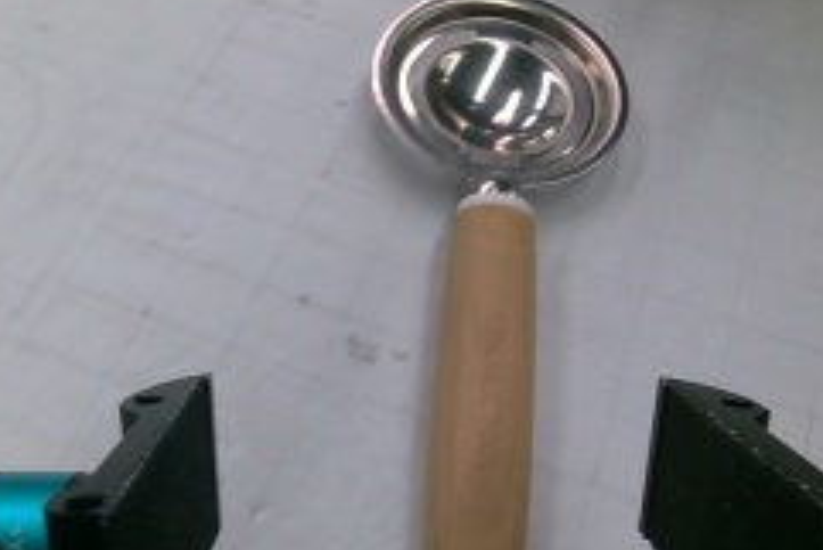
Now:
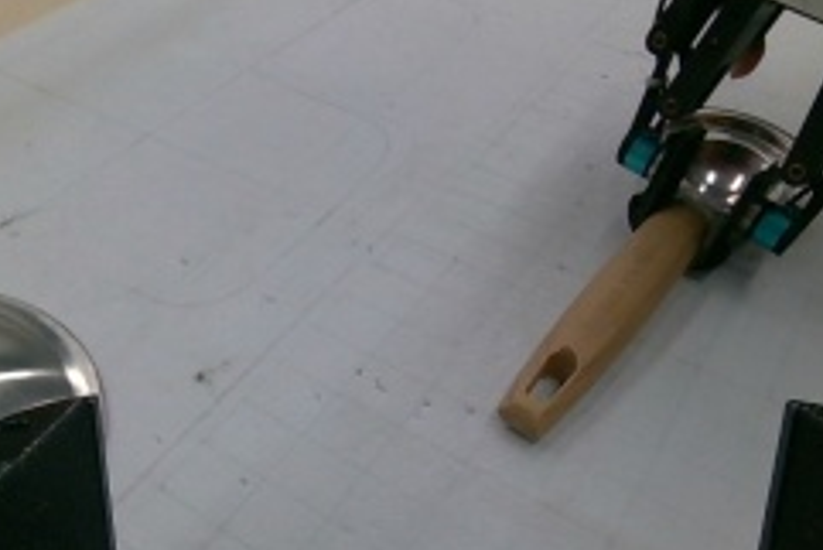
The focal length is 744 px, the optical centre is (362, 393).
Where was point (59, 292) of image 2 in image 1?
out of view
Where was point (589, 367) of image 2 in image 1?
moved
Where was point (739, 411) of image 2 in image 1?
[553, 514]
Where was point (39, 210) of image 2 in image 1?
out of view
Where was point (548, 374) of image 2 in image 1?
moved
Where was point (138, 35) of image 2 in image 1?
out of view
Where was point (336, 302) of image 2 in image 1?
out of view
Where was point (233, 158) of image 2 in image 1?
out of view
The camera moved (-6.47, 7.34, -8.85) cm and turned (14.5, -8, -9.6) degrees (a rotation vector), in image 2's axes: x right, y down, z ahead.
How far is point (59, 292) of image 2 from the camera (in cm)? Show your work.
Match in image 1: out of view, so can't triangulate
Estimated depth ≈ 27.2 cm
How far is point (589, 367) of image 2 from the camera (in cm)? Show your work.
Match in image 1: it moved, so can't triangulate
Estimated depth ≈ 23.6 cm
